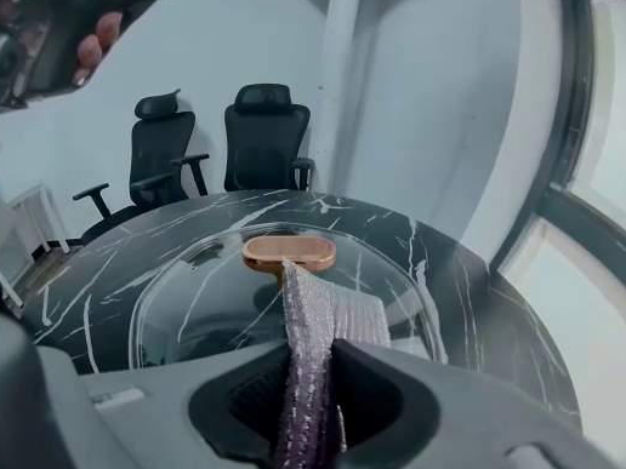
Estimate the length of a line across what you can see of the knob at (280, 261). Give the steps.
True size ≈ 6.7 cm
Edge pixels: (244, 261), (334, 261)
Size in the image = 334 − 244 = 90 px
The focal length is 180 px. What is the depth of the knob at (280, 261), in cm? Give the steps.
Depth = focal length × true size ÷ size in the image = 180 × 6.7 ÷ 90 = 13.4 cm
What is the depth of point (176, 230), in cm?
26.4
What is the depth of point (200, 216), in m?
0.315
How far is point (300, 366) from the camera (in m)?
0.088
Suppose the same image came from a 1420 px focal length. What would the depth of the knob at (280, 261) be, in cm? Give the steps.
Depth = focal length × true size ÷ size in the image = 1420 × 6.7 ÷ 90 = 105.7 cm
